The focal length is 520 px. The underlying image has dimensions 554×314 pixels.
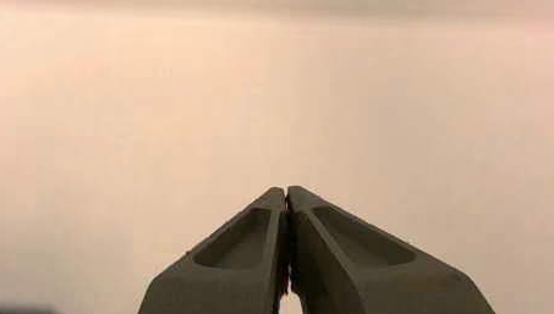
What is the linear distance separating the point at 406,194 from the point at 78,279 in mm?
275

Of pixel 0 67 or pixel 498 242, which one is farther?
pixel 0 67

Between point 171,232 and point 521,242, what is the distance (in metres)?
0.280

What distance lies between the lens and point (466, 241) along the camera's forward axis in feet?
1.411

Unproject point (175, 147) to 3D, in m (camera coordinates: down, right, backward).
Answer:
(-0.009, -0.091, -0.466)

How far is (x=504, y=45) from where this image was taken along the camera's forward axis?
0.528 meters

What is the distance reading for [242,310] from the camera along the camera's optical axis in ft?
0.251

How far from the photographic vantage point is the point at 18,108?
495 millimetres

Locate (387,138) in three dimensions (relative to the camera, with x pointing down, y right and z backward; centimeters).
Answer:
(-1.8, 10.0, -47.9)

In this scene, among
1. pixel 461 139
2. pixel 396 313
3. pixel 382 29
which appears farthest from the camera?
pixel 382 29

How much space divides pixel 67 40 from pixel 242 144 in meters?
0.232

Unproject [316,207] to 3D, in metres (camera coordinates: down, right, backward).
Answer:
(0.011, 0.009, -0.122)

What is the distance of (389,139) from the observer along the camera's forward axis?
47.8 centimetres

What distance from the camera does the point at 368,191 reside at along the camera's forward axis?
0.453 meters

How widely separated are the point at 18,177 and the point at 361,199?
0.987 ft

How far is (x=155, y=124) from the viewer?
480mm

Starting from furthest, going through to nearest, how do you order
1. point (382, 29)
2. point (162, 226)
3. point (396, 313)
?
point (382, 29)
point (162, 226)
point (396, 313)

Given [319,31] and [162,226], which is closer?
[162,226]

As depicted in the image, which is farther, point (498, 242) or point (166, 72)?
point (166, 72)

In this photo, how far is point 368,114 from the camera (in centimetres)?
49.3

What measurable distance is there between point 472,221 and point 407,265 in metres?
0.375

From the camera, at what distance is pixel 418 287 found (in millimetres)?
83

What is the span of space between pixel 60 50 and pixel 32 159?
132 mm
